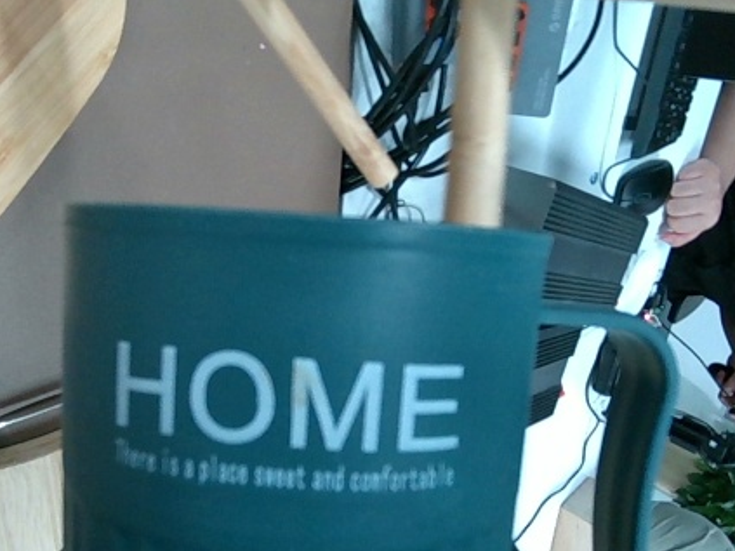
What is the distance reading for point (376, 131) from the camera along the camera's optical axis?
16.76 inches

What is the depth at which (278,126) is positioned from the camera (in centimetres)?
39.2

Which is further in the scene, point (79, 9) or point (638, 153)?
point (638, 153)

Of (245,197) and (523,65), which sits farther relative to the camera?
(523,65)

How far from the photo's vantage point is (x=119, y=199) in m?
0.333

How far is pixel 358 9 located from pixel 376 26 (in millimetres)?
21

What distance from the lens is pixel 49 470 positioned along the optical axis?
333 mm

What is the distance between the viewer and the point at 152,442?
0.079 metres

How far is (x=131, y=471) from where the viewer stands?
0.081 meters

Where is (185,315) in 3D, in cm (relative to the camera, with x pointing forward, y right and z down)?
(7.6, -2.1, 0.5)

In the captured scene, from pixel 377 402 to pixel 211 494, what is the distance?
0.074ft

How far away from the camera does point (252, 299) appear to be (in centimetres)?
7.5

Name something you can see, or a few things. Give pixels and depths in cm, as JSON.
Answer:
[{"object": "cup", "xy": [297, 461], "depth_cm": 7.7}]

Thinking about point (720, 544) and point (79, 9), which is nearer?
point (79, 9)

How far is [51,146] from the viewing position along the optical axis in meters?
0.289

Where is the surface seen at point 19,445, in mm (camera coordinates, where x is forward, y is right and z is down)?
(327, -175, 86)

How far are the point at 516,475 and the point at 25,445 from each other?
1.009 ft
